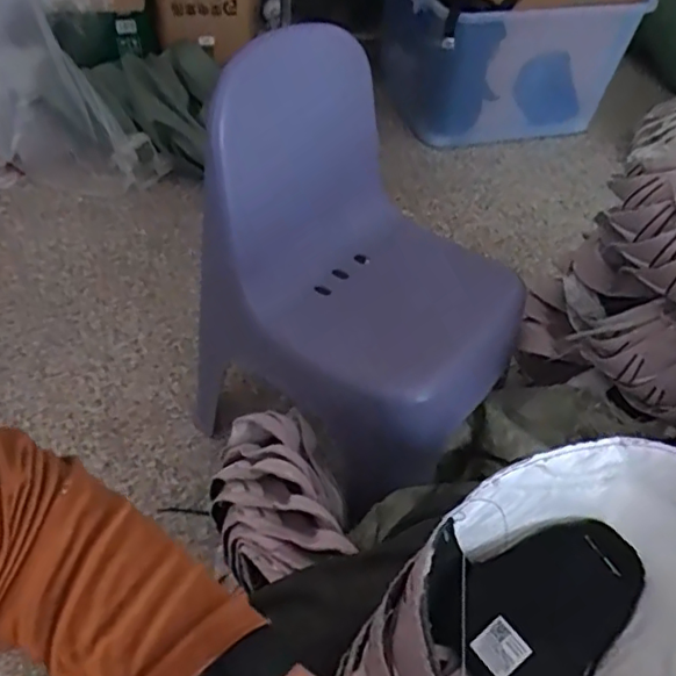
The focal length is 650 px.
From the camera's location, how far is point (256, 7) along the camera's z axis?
1540 millimetres

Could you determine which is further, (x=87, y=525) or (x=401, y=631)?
(x=401, y=631)

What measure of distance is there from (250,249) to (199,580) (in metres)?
0.56

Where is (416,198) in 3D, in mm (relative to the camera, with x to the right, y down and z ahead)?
(177, -317, 1480)

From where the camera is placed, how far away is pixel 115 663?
0.922 feet

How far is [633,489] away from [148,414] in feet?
2.67

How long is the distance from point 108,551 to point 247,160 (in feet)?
1.78

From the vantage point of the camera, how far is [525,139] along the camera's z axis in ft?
5.43

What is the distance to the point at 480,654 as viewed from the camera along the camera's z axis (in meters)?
0.39

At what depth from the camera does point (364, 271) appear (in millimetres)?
915

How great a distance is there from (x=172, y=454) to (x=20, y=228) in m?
0.65

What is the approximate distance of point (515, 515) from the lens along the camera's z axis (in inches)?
16.82

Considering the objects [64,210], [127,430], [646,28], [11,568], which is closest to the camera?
[11,568]

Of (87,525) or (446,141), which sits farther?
(446,141)

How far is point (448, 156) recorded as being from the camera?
1578 mm

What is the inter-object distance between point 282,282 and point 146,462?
0.38 m

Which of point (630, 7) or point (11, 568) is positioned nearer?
point (11, 568)

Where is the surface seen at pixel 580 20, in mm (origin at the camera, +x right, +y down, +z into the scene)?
(540, -709, 1462)

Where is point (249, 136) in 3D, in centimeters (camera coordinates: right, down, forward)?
(-10.3, -23.3, 74.8)

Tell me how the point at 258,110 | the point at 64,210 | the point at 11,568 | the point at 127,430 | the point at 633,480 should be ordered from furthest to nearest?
1. the point at 64,210
2. the point at 127,430
3. the point at 258,110
4. the point at 633,480
5. the point at 11,568

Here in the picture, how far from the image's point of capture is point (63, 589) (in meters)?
0.29

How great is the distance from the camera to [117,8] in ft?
4.65

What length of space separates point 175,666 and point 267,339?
0.63m
